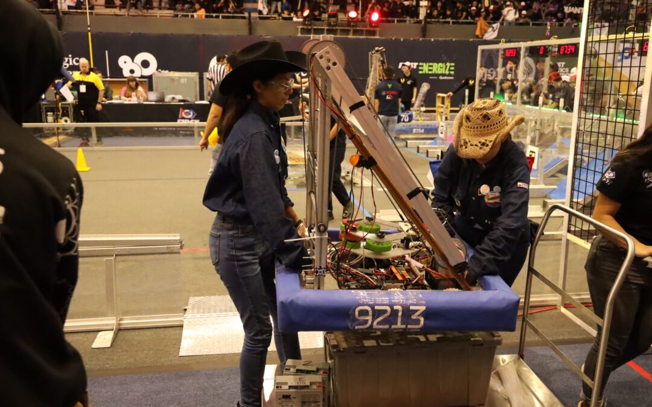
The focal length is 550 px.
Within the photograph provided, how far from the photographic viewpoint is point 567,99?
7.66 meters

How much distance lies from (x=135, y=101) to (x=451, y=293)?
1159 centimetres

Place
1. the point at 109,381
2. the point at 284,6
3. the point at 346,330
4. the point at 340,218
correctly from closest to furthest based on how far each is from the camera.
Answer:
the point at 346,330 → the point at 109,381 → the point at 340,218 → the point at 284,6

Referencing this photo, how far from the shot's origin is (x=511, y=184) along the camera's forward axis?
8.00 ft

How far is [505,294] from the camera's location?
6.66 ft

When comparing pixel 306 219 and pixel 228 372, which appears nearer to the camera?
pixel 306 219

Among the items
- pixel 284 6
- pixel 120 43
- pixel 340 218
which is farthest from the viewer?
pixel 284 6

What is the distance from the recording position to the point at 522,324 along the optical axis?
2928 millimetres

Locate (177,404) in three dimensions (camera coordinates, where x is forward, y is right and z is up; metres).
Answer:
(2.98, -0.81, -1.10)

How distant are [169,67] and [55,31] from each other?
16.6 meters

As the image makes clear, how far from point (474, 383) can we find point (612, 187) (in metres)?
1.11

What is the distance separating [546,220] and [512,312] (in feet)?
2.75

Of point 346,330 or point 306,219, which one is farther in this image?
point 306,219

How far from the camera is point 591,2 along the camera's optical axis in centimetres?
383

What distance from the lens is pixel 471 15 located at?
836 inches

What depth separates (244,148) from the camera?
7.13 ft

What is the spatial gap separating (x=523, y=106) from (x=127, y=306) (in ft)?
22.4

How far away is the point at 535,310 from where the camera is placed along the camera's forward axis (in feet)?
13.8

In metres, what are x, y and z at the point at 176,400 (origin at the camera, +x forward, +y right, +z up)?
(3.02, -0.83, -1.09)

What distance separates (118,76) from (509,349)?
15697 millimetres

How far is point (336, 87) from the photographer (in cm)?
194

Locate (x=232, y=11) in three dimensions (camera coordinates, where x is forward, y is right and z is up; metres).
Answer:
(19.70, -3.39, 6.95)

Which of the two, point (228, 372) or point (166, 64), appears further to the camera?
point (166, 64)
